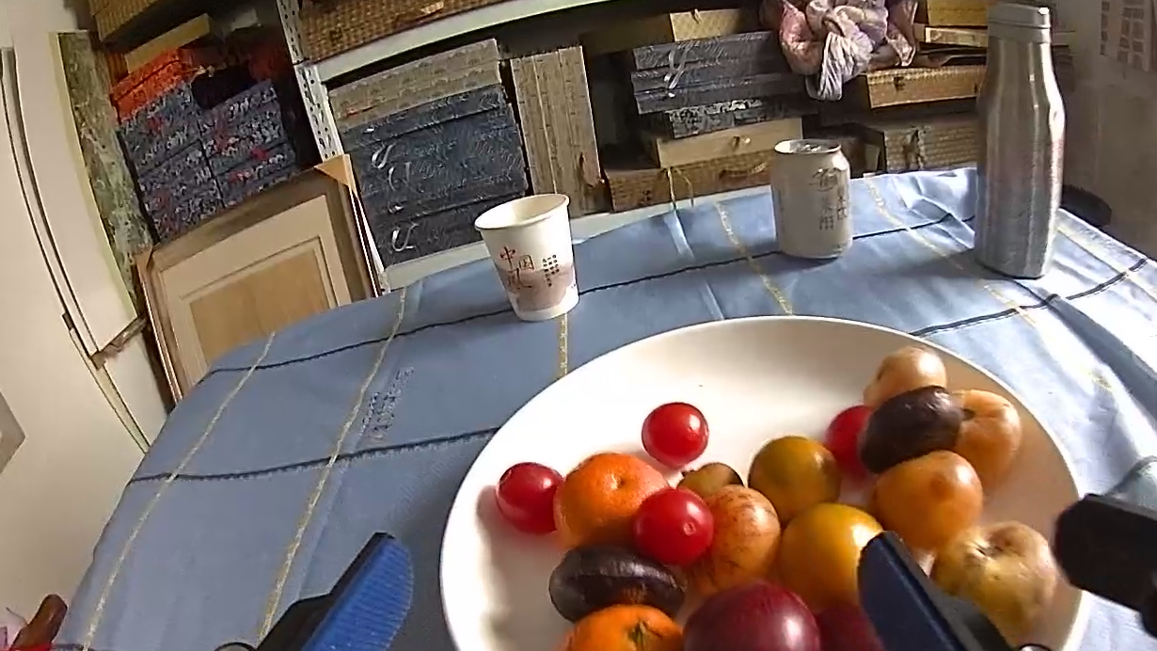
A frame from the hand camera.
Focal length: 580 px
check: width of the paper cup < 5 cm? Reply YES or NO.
NO
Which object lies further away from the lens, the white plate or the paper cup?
the paper cup
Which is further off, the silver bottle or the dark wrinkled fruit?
the silver bottle
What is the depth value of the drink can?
41.3 cm
